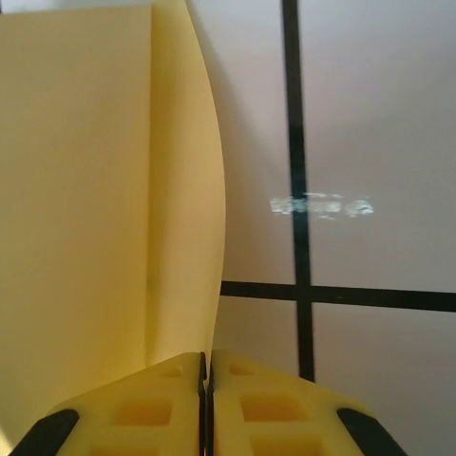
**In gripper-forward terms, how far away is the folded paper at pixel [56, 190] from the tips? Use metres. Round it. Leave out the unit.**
0.02

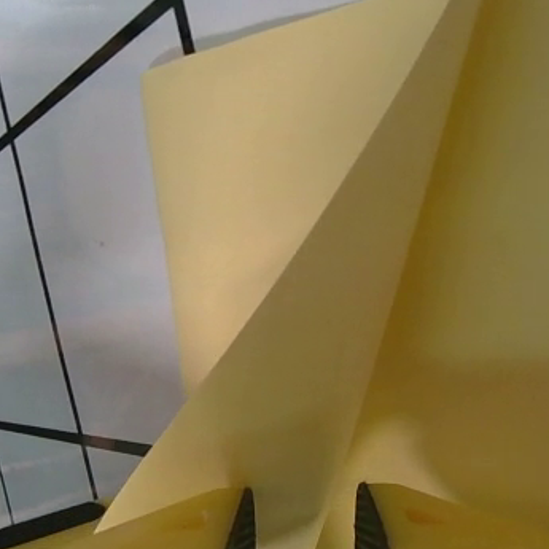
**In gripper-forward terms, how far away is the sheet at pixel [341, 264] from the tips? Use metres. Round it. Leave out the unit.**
0.02

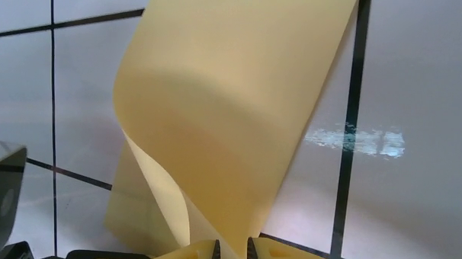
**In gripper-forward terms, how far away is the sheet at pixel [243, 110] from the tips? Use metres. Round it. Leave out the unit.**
0.05

